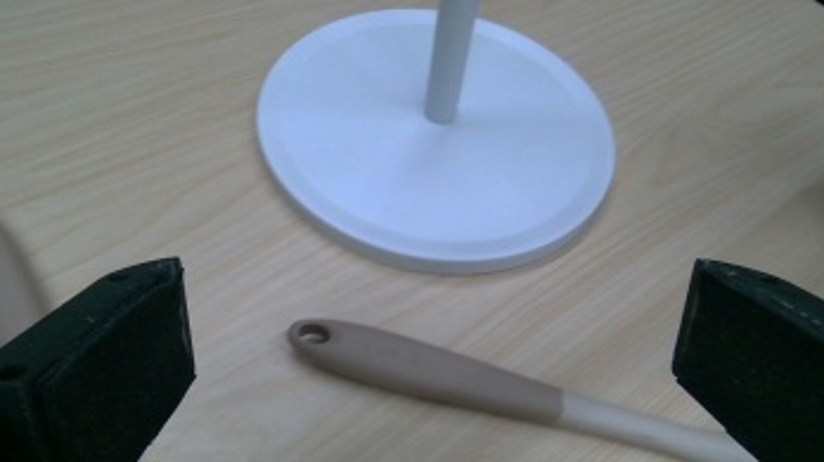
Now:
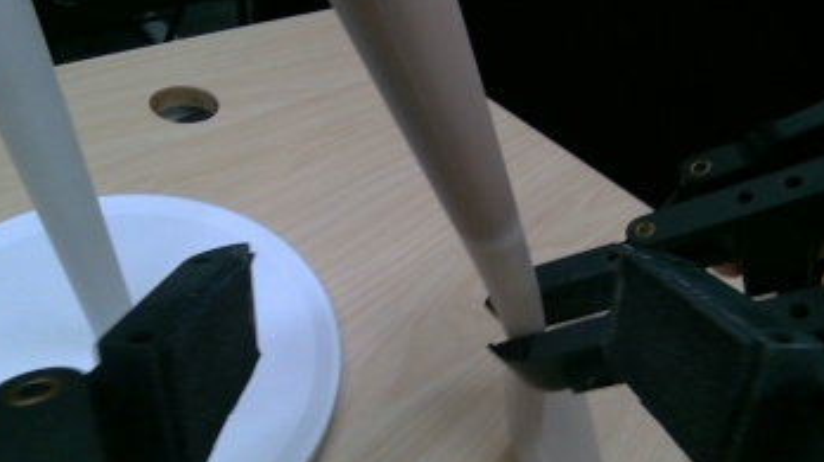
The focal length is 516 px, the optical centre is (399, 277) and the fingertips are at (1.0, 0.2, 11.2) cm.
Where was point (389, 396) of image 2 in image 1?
[653, 182]
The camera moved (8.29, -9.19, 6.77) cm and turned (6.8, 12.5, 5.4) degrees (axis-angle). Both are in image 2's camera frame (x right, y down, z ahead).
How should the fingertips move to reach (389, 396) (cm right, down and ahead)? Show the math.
Match in image 1: (653, 182)
Lens distortion: small
With the camera's turn undone = (653, 182) rotated by (-6.8, -12.5, -5.4) degrees = (516, 233)
Parallax in y = 233 − 396 = -163 px
Pixels from centre = 233 − 277 = -44 px
Depth = (focal length × move down − pixels from centre × move ahead) ÷ parallax = (516 × (-9.19) − (-44) × 6.77) ÷ (-163) = (-4742.04 − (-297.88)) ÷ (-163) = -4444.16 ÷ (-163) = 27.3 cm
Right of the camera = (x − centre x) × depth ÷ focal length = (389 − 399) × 27.3 ÷ 516 = -0.5 cm
Down from the camera = (y − centre y) × depth ÷ focal length = (396 − 277) × 27.3 ÷ 516 = 6.3 cm
From the fingertips = (right, down, depth) − fingertips = (-0.5, 6.3, 27.3) − (1.0, 0.2, 11.2) = (-1.5, 6.1, 16.1) cm
If I closed now, would that point be between the fingertips? no
